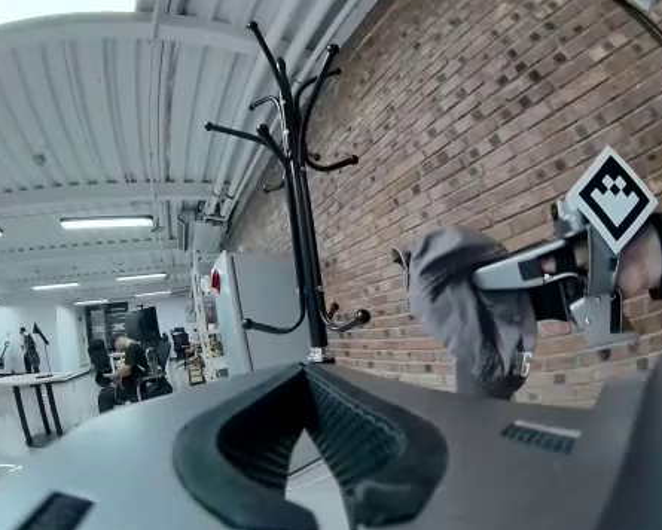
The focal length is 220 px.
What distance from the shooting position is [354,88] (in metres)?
1.152

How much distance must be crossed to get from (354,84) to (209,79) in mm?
1287

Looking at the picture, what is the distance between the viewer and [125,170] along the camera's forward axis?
1.861 meters

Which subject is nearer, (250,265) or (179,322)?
(250,265)

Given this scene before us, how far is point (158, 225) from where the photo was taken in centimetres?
272.8

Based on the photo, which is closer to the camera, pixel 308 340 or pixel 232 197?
pixel 308 340

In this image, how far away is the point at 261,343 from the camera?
1261 millimetres

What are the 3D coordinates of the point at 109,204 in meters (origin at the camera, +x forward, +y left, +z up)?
(2.079, 2.901, 0.800)

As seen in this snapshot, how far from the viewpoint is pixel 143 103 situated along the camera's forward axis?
1.286m

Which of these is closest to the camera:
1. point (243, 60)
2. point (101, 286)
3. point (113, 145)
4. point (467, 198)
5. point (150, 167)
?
point (467, 198)

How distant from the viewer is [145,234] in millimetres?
2940

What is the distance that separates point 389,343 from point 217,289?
115.4 centimetres

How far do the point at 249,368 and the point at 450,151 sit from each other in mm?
1462

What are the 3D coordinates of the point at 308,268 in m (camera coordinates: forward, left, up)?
(0.411, 0.041, -0.007)

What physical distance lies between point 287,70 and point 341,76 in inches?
14.88

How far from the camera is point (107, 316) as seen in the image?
2.807 metres

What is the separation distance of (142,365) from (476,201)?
3265mm

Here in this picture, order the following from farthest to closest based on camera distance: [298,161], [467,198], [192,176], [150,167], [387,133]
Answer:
[192,176], [150,167], [387,133], [467,198], [298,161]

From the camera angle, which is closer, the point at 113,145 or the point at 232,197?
the point at 113,145

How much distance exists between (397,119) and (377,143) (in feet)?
0.528

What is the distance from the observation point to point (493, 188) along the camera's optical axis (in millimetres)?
694

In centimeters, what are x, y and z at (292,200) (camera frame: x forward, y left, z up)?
(43.1, 7.6, 13.0)

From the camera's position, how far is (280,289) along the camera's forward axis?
4.796 ft
